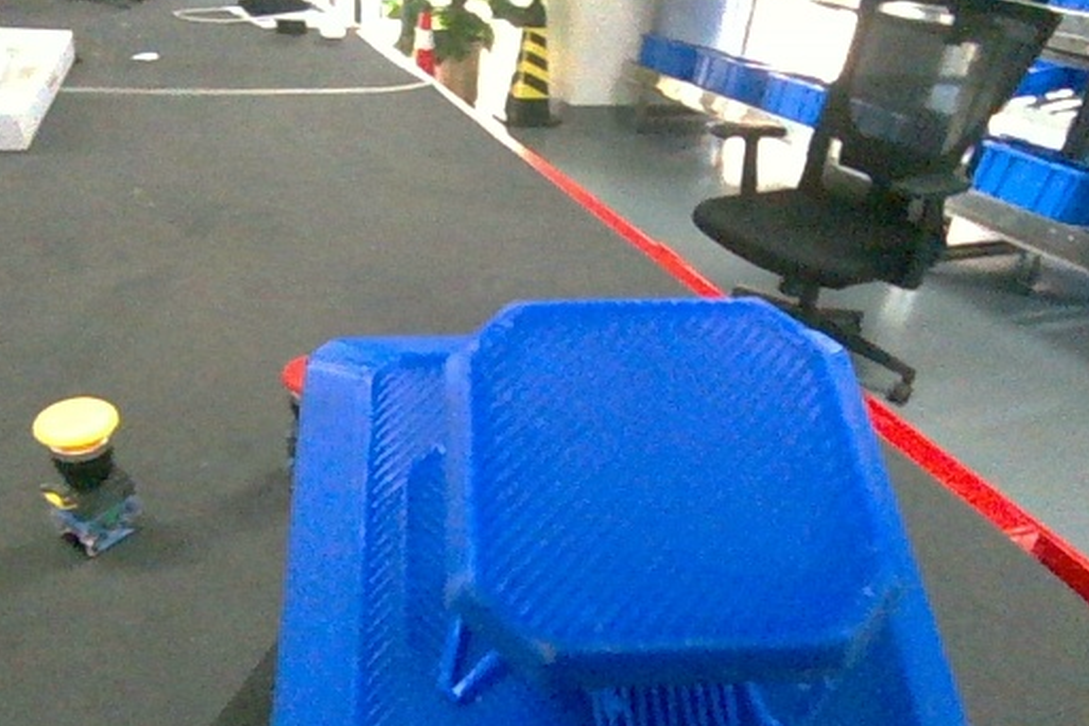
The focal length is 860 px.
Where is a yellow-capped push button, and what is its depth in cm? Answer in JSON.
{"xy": [75, 427], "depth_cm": 42.7}
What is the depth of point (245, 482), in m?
0.526
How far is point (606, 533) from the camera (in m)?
0.056
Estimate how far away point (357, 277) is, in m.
0.812
